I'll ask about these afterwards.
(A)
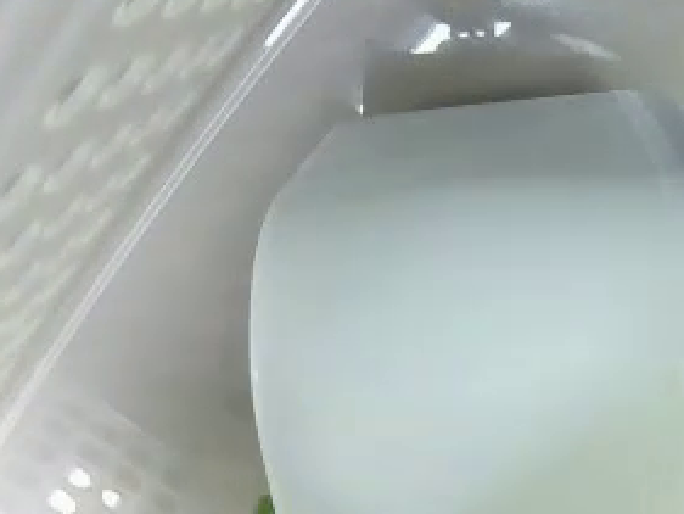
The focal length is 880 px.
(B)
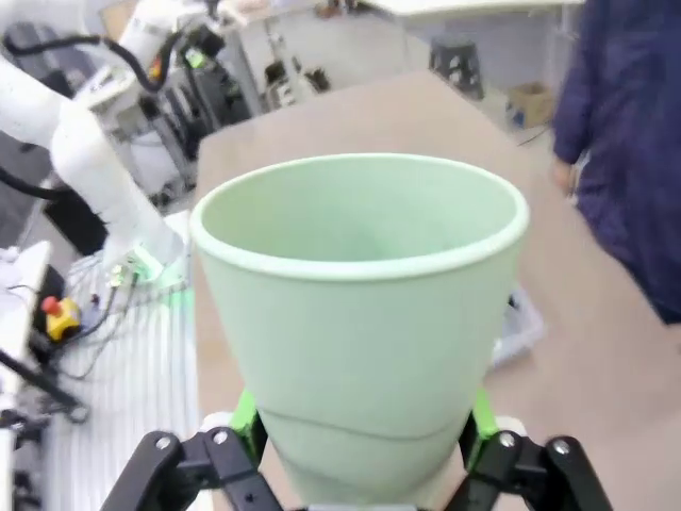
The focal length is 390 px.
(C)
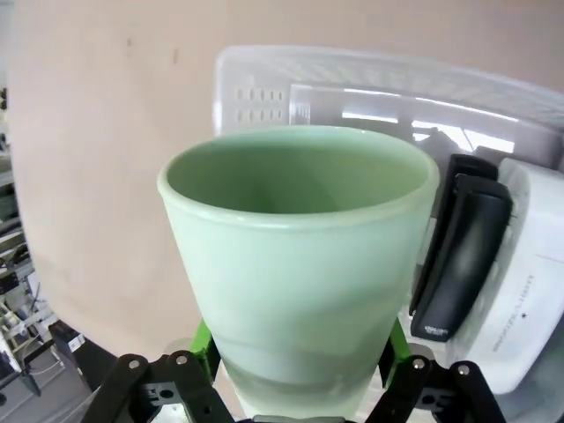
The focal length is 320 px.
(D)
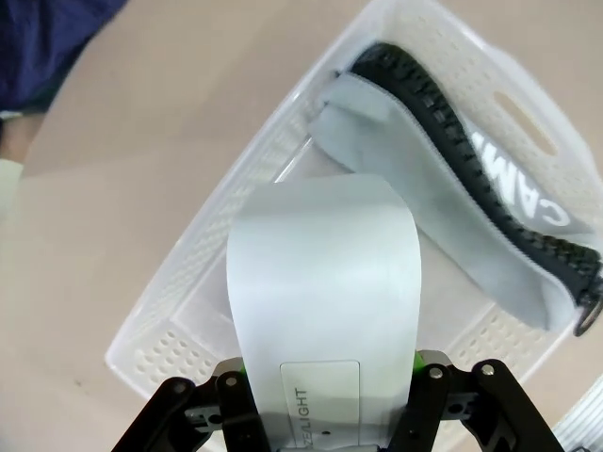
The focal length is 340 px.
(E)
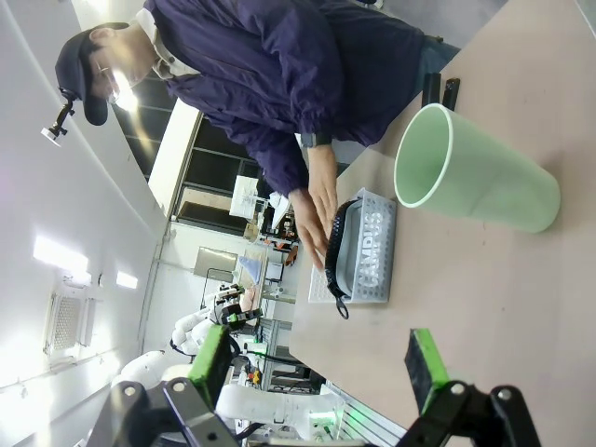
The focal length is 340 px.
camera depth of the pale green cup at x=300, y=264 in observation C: 6.4 cm
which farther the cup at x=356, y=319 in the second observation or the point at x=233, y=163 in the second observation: The point at x=233, y=163 in the second observation
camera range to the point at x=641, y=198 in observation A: 8.0 cm
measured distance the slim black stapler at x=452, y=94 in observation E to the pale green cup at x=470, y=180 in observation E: 32.4 cm
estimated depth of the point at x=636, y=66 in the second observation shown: 30.9 cm
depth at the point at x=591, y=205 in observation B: 47.1 cm
